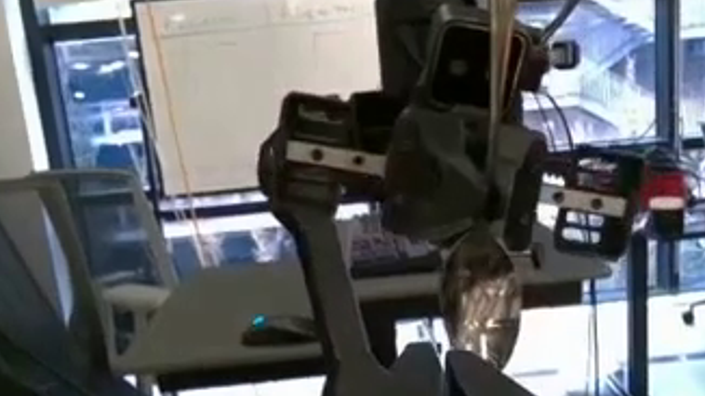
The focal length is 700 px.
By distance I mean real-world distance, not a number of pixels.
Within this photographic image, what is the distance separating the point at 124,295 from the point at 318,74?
5.170ft

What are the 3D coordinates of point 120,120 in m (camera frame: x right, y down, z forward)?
(-1.125, -0.371, 3.514)

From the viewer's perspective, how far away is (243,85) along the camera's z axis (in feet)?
10.572

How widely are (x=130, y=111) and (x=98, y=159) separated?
0.954ft

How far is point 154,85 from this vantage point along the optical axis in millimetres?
3201

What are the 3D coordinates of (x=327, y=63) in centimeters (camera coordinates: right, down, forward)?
(-10.5, -59.9, 323.8)

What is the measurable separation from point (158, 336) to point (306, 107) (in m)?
0.943

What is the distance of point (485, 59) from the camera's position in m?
0.355

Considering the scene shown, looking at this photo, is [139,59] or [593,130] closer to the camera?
[139,59]

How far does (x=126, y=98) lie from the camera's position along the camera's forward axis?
3500 millimetres

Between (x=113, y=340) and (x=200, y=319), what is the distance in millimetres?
933

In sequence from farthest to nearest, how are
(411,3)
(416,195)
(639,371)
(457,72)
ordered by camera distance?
(639,371)
(411,3)
(457,72)
(416,195)

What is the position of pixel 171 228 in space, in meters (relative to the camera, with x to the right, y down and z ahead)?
(-0.835, 0.148, 3.316)

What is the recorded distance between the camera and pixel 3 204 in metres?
2.025

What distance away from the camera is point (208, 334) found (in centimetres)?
117.8

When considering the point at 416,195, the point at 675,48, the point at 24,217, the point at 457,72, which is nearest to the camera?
the point at 416,195

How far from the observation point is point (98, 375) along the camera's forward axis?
2050 millimetres

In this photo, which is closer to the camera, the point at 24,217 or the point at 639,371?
the point at 24,217

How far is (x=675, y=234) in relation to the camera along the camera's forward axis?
7.329 feet

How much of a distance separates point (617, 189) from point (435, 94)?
0.341 ft

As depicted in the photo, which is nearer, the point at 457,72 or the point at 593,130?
the point at 457,72

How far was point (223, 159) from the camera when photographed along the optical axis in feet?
10.684

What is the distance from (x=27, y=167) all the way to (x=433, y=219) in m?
3.366
